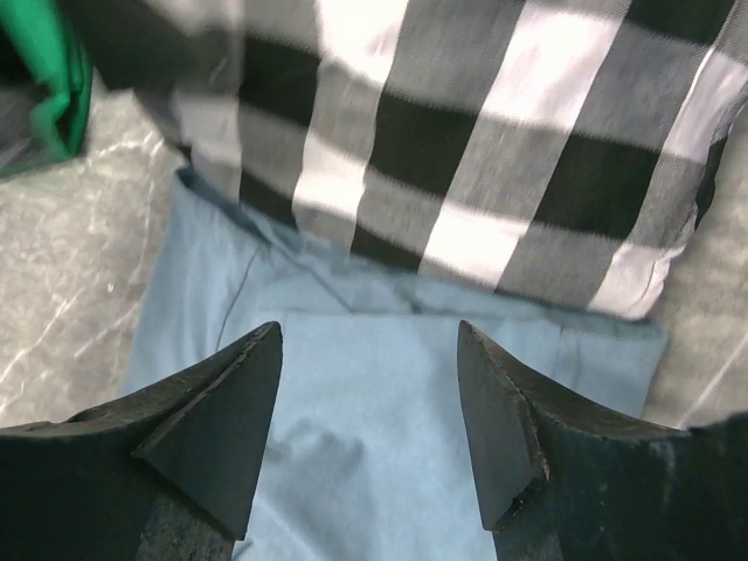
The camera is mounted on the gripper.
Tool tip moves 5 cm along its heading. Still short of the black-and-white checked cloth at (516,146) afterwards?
Yep
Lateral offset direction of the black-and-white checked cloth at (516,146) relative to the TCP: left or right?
right
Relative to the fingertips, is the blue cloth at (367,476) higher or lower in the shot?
Lower
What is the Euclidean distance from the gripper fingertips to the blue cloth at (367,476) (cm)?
15.1
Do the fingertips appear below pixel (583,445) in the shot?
Nope
